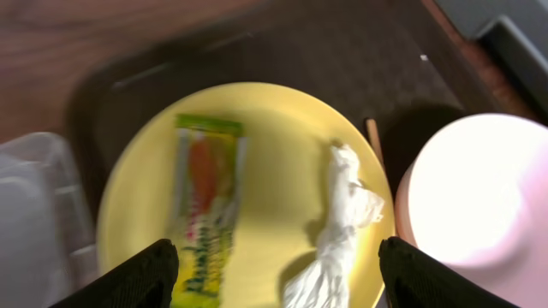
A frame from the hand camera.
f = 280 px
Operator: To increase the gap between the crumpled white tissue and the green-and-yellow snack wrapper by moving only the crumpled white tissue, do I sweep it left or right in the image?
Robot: right
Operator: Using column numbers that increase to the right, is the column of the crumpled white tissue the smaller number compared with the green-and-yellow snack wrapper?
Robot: no
